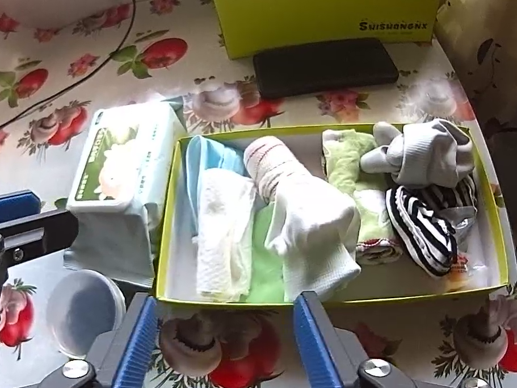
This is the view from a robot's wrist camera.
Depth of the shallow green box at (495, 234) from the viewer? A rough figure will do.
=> Approx. 23 cm.
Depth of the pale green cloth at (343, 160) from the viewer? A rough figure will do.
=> Approx. 27 cm.
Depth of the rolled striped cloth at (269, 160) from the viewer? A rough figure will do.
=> Approx. 28 cm.
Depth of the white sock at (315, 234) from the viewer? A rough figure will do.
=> Approx. 22 cm.
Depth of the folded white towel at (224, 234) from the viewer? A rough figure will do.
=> Approx. 26 cm.
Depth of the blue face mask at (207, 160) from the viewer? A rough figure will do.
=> Approx. 30 cm.
